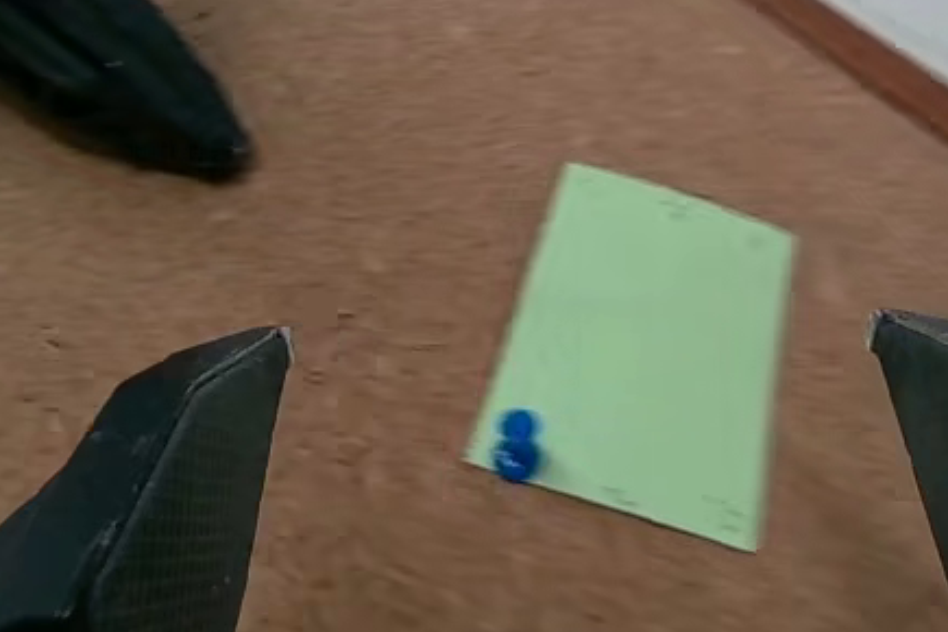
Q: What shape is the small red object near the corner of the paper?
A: It's blue, not red, with two rounded parts.
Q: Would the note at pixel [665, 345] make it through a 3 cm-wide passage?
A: No
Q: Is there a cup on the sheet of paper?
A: No, there is no cup there.
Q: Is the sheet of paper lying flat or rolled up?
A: The sheet of paper is lying flat.
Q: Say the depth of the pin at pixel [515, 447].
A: 14.3 cm
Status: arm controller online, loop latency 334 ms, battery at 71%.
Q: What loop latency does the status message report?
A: The reported loop latency is 334 ms.
